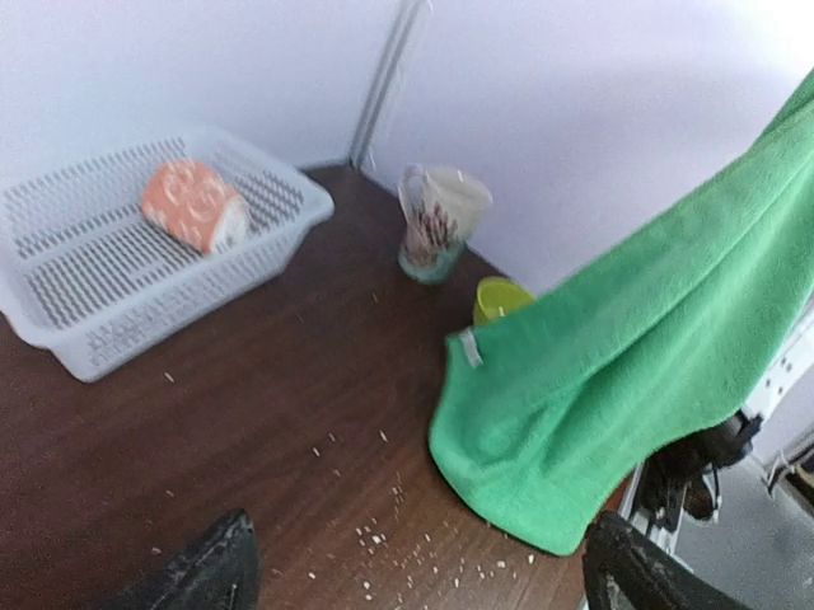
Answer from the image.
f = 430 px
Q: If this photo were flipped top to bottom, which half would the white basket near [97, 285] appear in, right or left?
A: left
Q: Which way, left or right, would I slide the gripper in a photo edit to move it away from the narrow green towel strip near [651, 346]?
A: left
